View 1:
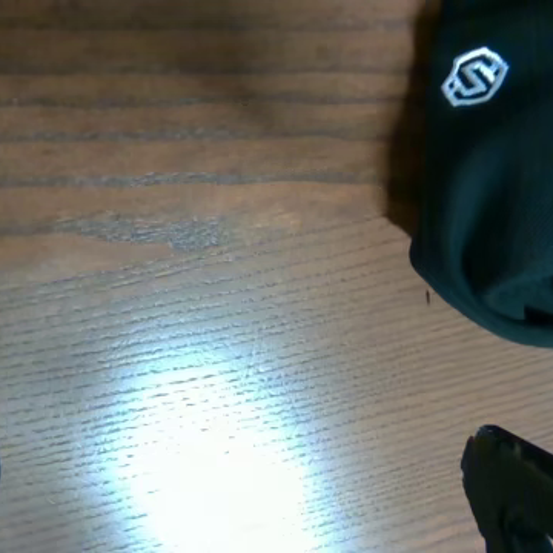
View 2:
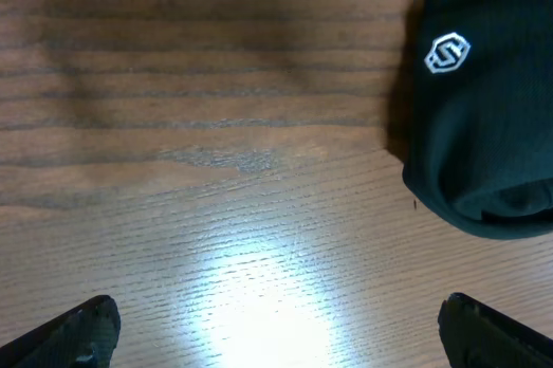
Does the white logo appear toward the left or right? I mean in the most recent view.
right
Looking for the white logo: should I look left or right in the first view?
right
